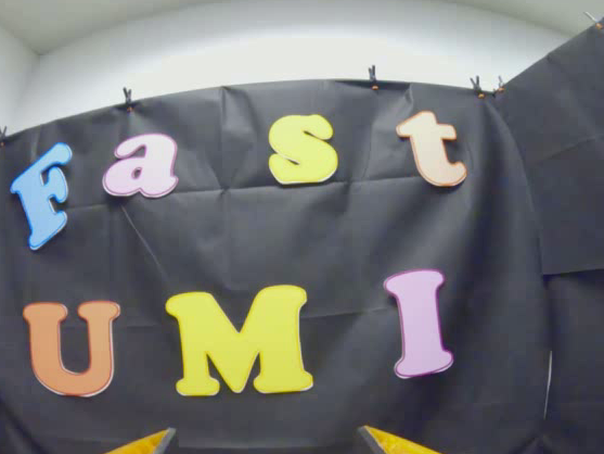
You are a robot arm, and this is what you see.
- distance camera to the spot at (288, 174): 34.7 in
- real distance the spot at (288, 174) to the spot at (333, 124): 9.0 in
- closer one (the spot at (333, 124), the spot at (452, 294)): The spot at (452, 294)
